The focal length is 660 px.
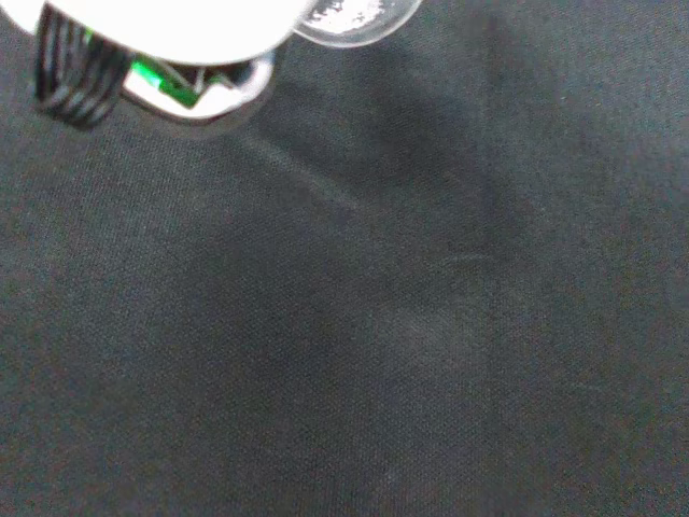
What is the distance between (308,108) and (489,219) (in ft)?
0.170

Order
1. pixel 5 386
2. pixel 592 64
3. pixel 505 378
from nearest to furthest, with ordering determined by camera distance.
pixel 5 386 → pixel 505 378 → pixel 592 64

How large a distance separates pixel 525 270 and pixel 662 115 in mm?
68

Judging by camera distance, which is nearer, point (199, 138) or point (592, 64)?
point (199, 138)

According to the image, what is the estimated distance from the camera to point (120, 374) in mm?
128

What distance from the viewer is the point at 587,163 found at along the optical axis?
172 mm

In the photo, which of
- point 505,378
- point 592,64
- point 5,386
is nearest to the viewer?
point 5,386

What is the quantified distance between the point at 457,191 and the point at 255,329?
6.0 centimetres

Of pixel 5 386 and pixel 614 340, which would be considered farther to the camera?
pixel 614 340

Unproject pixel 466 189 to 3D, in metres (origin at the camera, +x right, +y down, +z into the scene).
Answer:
(0.029, -0.017, 0.161)

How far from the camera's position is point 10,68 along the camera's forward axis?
14.9 centimetres

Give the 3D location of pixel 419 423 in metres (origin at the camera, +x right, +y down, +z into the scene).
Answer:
(0.015, 0.034, 0.136)

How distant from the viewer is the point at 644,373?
0.151 metres

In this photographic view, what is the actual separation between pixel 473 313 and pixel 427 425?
0.091 feet

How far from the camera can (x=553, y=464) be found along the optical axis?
13.9 cm

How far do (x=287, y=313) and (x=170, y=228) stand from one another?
0.103 ft

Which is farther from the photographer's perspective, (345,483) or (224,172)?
(224,172)

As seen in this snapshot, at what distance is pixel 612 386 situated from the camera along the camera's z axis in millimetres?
148

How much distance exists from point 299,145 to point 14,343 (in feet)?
0.243

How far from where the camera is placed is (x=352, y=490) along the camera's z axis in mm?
128

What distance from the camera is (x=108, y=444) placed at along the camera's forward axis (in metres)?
0.123

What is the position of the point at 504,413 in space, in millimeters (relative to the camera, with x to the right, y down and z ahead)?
(33, 33, 141)

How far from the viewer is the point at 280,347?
5.38 inches
